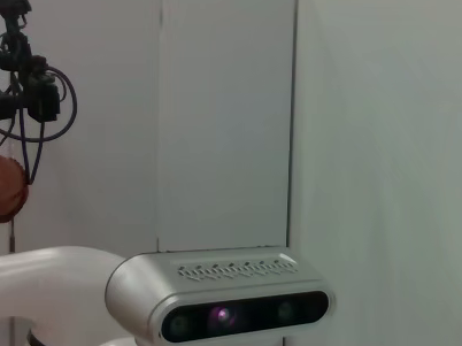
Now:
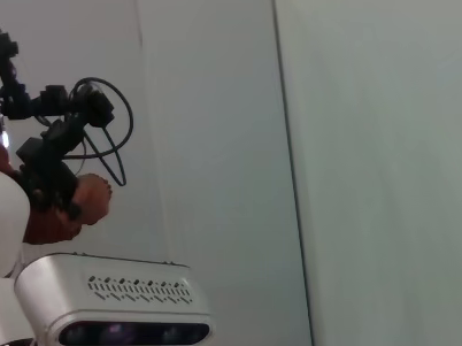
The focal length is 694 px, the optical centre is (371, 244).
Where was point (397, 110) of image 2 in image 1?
[392, 133]
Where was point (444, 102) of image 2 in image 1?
[435, 136]
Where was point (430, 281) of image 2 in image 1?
[398, 302]
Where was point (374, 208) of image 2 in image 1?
[357, 221]
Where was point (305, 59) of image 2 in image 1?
[316, 62]
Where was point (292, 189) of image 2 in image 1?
[286, 184]
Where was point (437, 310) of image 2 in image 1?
[399, 332]
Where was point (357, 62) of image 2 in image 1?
[364, 78]
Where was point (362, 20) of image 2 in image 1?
[374, 38]
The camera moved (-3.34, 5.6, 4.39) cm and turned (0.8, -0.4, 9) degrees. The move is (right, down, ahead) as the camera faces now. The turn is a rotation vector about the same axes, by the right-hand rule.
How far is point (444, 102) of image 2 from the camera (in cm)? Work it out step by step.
Same point in image 1: (435, 136)
Lens distortion: small
Corrected for the turn = (435, 136) rotated by (-0.8, 0.4, -9) degrees = (423, 137)
Disparity in y = 137 - 102 = 35 px
Pixels from centre = 137 - 244 = -107 px
Depth = (focal length * move down - pixels from centre * move ahead) / disparity = (694 * 5.6 - (-107) * 4.39) / 35 = (3886.4 - (-469.73)) / 35 = 4356.13 / 35 = 124.5 cm
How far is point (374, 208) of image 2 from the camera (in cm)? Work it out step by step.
Same point in image 1: (357, 221)
Lens distortion: small
Corrected for the turn = (357, 221) rotated by (-0.8, 0.4, -9) degrees = (359, 233)
Disparity in y = 233 - 208 = 25 px
Pixels from centre = 233 - 244 = -11 px
Depth = (focal length * move down - pixels from centre * move ahead) / disparity = (694 * 5.6 - (-11) * 4.39) / 25 = (3886.4 - (-48.29)) / 25 = 3934.69 / 25 = 157.4 cm
